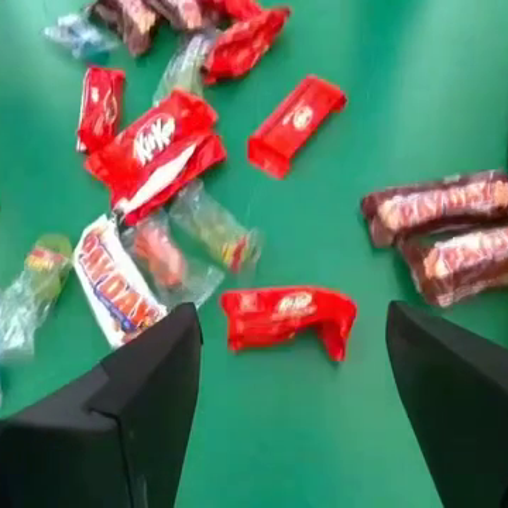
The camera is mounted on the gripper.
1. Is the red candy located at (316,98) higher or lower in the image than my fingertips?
Higher.
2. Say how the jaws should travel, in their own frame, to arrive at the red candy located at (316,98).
Right: 4.0 cm, up: 4.4 cm, forward: 25.5 cm.
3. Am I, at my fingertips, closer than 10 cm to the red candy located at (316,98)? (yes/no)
No.
